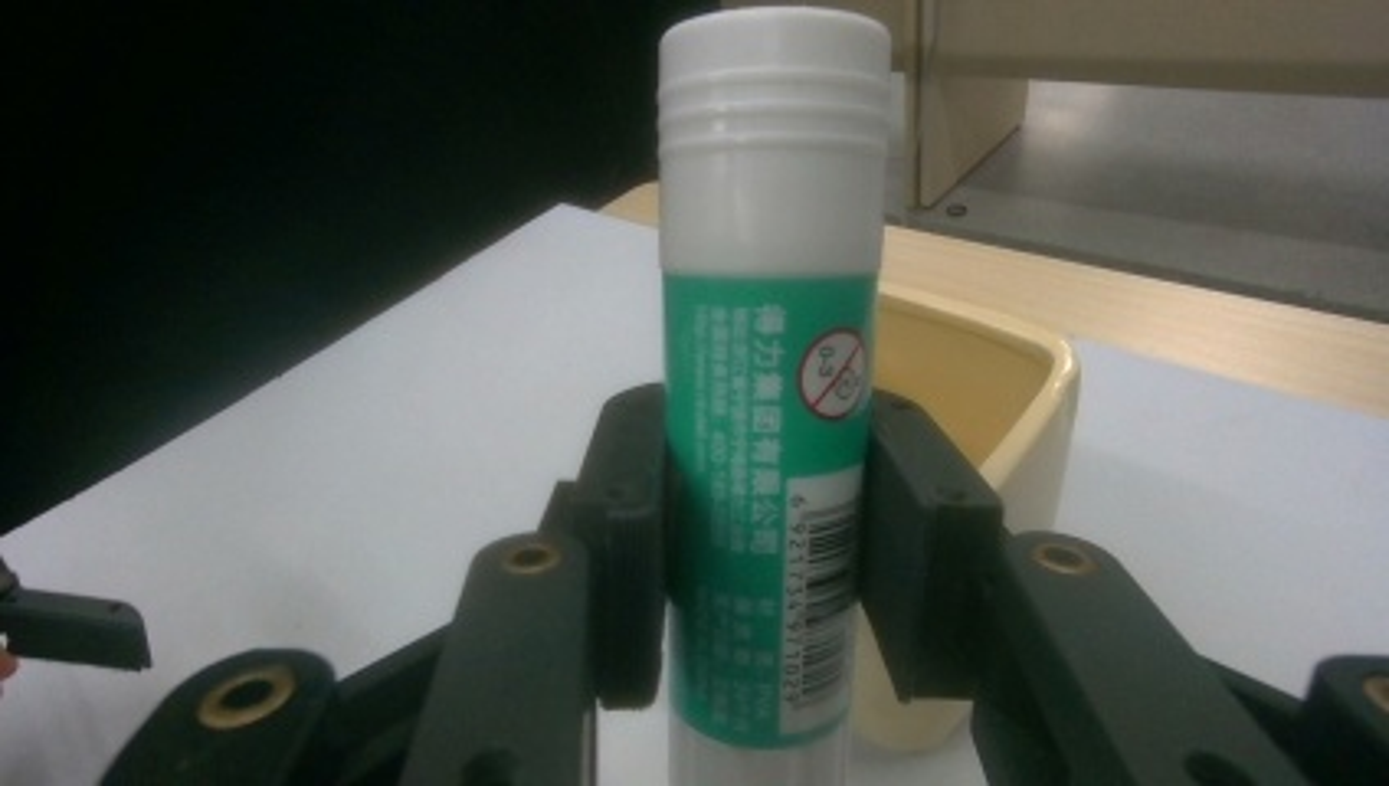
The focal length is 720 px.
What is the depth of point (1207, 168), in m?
1.754
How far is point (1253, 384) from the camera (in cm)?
33.2
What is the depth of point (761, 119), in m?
0.073
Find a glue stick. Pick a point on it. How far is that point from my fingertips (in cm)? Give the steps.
Where the fingertips would meet: at (749, 434), depth ≈ 11.2 cm
Glue stick: at (774, 73), depth ≈ 7.2 cm
Forward = object depth - fingertip depth = 7.2 - 11.2 = -4.0 cm
Right of the fingertips ≈ -0.1 cm
Down from the fingertips ≈ -3.9 cm
Distance = sqrt(forward^2 + right^2 + down^2) = sqrt((-4.0)^2 + (-0.1)^2 + (-3.9)^2) = 5.6 cm
